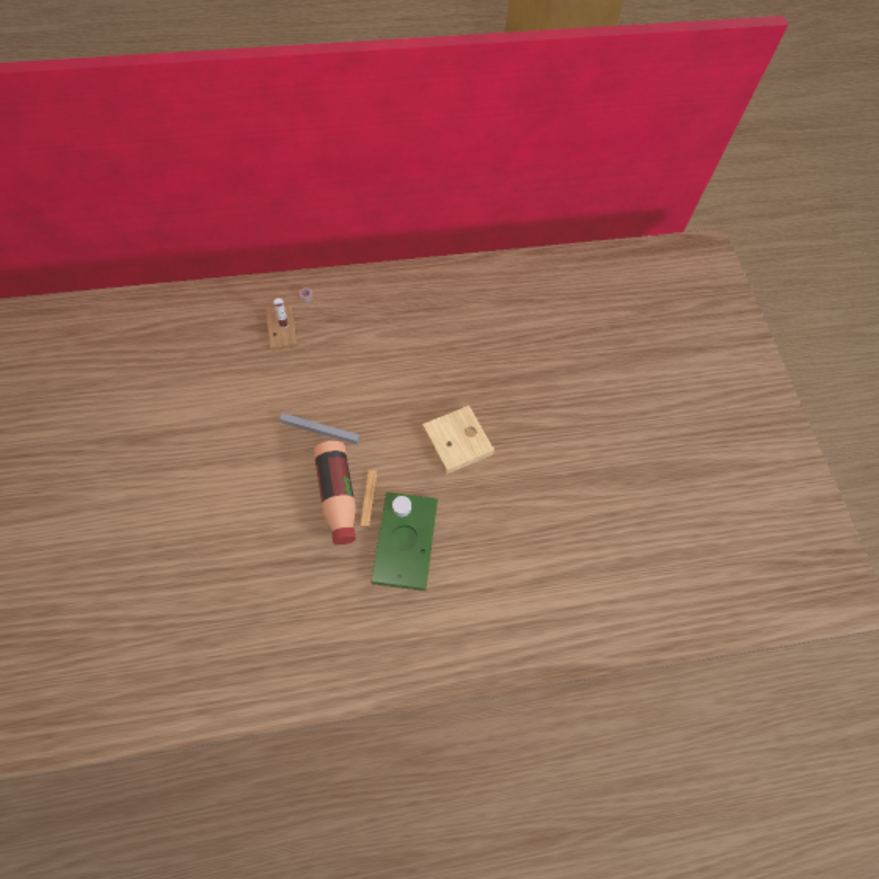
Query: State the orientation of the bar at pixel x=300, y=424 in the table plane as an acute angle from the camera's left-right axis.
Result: about 16 deg
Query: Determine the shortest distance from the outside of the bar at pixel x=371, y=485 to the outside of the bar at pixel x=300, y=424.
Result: about 4 centimetres
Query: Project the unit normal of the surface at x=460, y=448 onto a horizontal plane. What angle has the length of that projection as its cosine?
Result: about 89 deg
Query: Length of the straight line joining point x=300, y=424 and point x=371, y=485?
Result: about 13 centimetres
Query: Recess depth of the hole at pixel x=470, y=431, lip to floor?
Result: about 1 centimetre
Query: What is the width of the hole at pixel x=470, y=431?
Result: about 2 centimetres
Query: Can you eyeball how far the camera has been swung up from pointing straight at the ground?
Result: about 26 deg
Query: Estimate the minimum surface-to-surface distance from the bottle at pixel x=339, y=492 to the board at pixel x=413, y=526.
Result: about 3 centimetres
